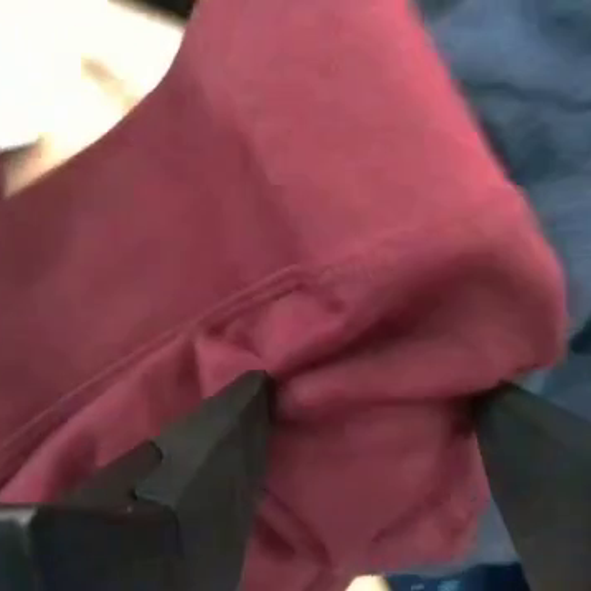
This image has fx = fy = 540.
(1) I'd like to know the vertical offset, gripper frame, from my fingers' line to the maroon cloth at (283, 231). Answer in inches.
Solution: Up by 1.3 inches
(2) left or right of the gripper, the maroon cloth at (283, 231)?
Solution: Left
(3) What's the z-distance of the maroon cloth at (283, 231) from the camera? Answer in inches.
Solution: 4.0 inches
